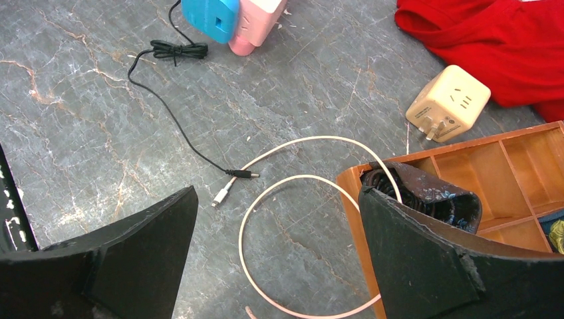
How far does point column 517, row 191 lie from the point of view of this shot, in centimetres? 29 centimetres
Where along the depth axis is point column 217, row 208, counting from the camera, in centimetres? 29 centimetres
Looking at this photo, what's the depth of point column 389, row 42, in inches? 15 inches
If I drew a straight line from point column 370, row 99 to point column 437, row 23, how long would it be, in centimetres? 13 centimetres
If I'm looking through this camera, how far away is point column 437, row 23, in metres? 0.36 metres
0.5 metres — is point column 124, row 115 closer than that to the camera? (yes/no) yes
